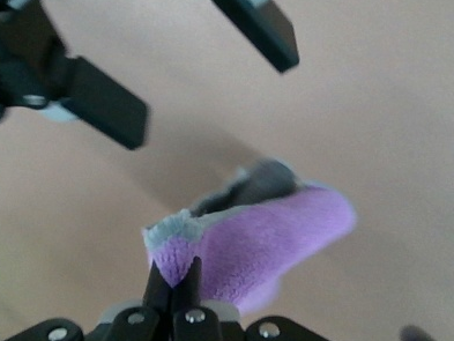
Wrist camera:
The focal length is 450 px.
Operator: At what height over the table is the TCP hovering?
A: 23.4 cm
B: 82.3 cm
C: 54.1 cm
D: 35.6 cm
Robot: D
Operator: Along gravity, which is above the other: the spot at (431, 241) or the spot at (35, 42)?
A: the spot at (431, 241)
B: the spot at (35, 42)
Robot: B
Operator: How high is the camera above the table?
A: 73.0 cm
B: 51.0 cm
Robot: B
